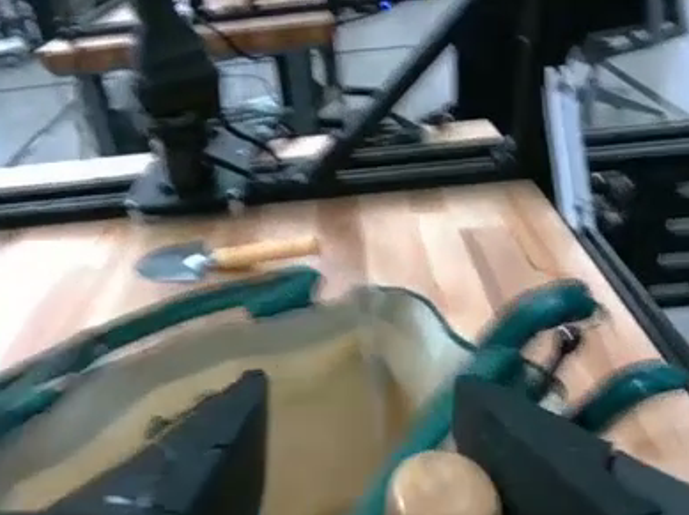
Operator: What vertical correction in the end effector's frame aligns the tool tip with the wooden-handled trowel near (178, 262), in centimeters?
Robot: The gripper's vertical error to the wooden-handled trowel near (178, 262), expressed in its own frame, is 8.5 cm down.
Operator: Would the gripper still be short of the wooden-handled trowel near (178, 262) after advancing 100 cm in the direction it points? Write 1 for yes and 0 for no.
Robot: 0
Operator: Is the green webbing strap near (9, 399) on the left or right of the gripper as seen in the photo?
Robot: The green webbing strap near (9, 399)? left.
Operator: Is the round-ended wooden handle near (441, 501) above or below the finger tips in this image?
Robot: The round-ended wooden handle near (441, 501) appears below the finger tips in the image.
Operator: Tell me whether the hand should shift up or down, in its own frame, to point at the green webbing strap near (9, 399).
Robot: In gripper coordinates, pointing straight at the green webbing strap near (9, 399) requires the gripper to move down.
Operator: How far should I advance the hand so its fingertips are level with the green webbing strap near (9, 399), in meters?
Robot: The green webbing strap near (9, 399) is 0.062 m ahead.
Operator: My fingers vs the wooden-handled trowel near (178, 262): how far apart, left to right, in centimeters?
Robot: Around 13.4 cm to the left.
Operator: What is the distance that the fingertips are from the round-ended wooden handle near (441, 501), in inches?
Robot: 1.3 in in a straight line.
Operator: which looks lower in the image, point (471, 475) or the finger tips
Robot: In the image, point (471, 475) appears lower than the finger tips.
